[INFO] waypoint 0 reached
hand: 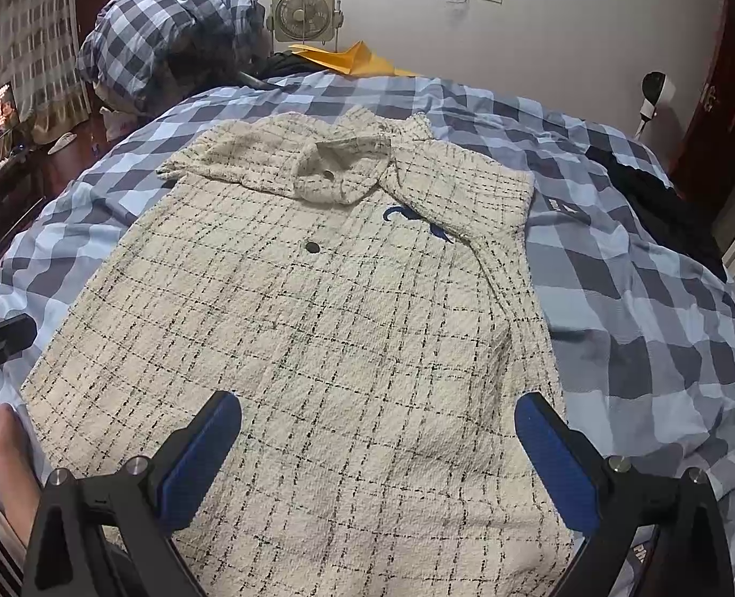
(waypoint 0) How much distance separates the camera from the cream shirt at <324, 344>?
27.3cm
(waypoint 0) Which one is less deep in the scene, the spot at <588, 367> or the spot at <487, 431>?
the spot at <487, 431>
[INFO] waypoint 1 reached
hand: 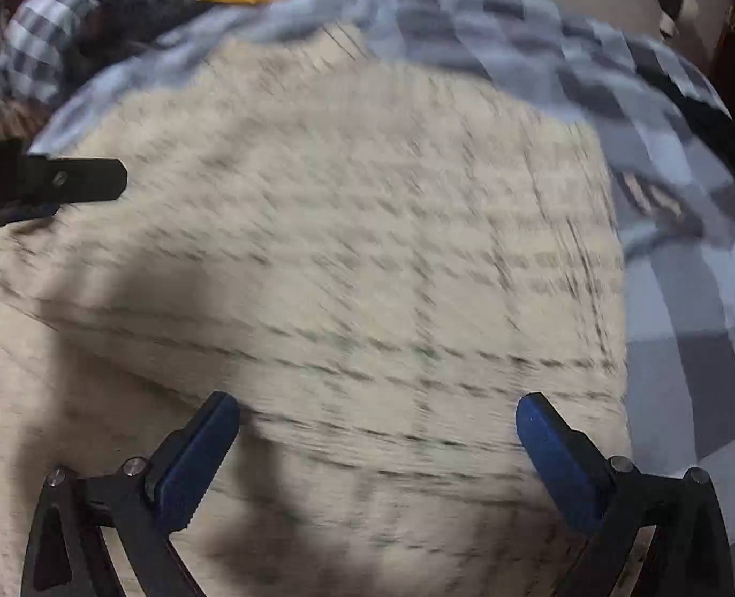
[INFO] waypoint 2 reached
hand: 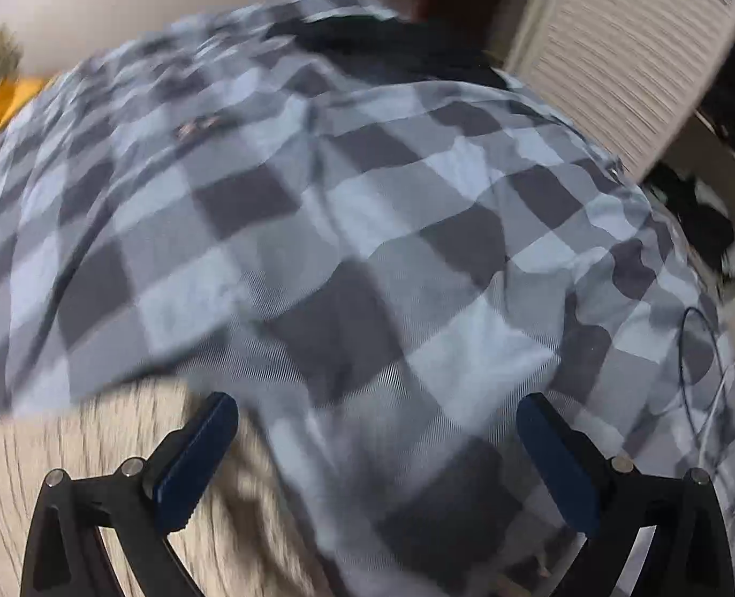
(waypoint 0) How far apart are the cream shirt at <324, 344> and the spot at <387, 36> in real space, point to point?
200.3cm
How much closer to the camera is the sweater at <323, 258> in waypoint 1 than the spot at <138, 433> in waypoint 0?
5.0cm
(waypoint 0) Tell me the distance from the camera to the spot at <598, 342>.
29.2cm
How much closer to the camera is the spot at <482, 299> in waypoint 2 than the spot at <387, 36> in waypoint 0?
124.1cm
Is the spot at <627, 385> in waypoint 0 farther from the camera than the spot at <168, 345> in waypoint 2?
yes
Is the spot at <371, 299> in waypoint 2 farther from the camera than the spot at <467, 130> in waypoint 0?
no
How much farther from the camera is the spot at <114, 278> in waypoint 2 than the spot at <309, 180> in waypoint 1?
4.2cm
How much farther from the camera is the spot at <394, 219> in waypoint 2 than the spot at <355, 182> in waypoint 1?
9.7cm
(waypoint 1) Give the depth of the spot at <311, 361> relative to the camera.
13.7cm
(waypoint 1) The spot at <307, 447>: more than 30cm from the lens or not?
no
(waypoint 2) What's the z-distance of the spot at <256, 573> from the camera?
13.5cm
